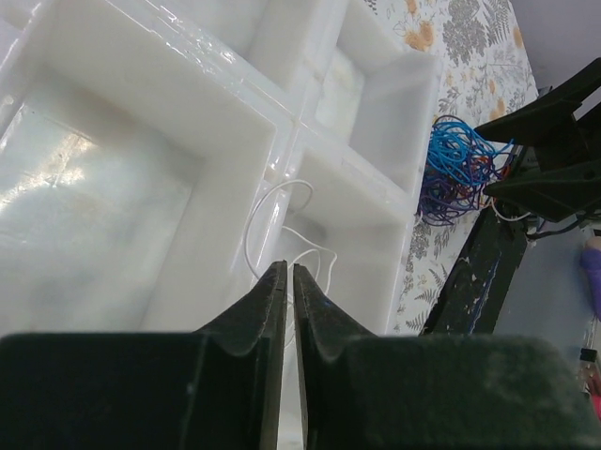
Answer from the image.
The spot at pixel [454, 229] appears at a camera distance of 462mm.
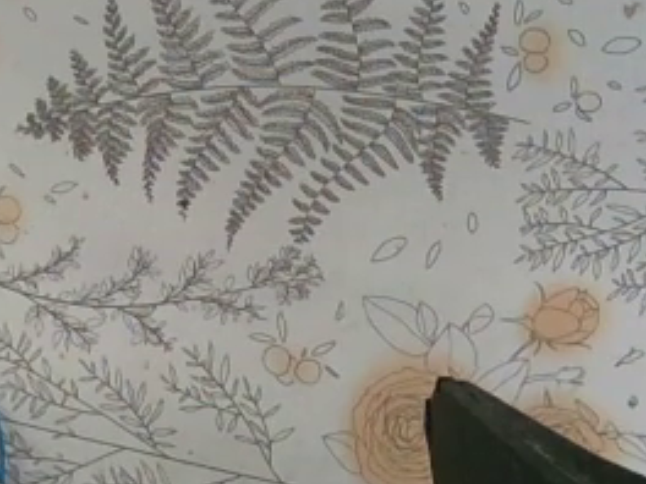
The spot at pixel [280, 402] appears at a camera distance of 307mm.
